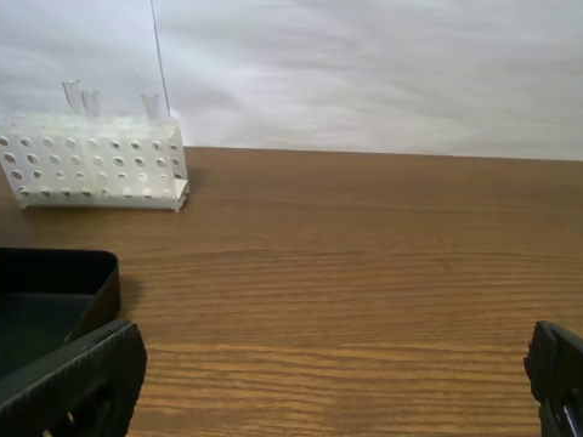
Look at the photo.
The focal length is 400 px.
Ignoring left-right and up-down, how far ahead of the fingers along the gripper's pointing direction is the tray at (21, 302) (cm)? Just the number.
17.7

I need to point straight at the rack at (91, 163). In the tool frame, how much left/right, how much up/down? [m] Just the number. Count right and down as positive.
-0.269, 0.073

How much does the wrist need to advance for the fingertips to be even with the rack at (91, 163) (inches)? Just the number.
13.0

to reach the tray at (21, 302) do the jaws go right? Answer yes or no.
No

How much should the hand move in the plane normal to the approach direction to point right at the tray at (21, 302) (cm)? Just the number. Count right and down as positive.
-26.2, 13.9

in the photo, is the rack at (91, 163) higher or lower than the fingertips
Higher

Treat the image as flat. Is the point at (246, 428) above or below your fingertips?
Below

